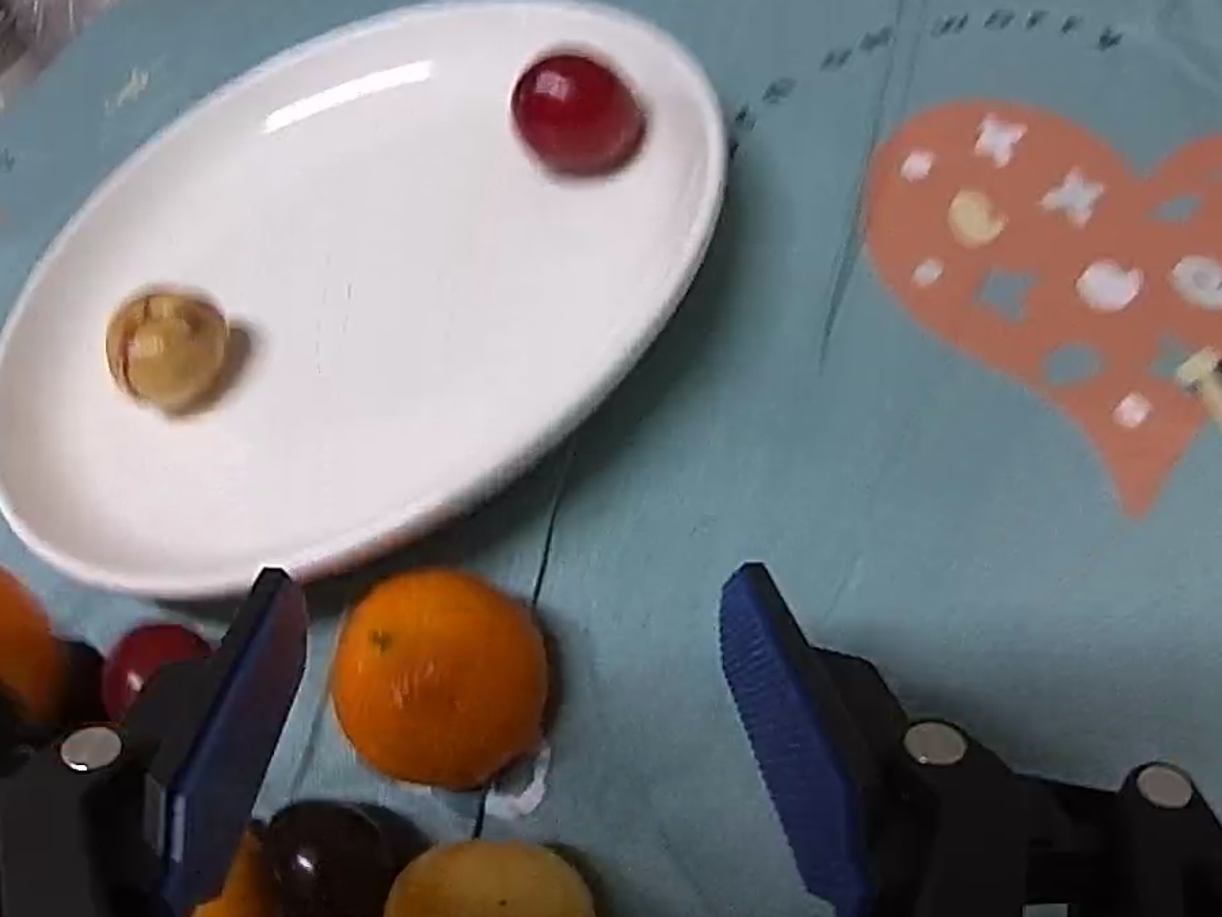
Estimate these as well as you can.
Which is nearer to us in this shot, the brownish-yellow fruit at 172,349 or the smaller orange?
The smaller orange.
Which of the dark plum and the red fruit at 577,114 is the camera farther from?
The red fruit.
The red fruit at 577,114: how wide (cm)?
4.4 centimeters.
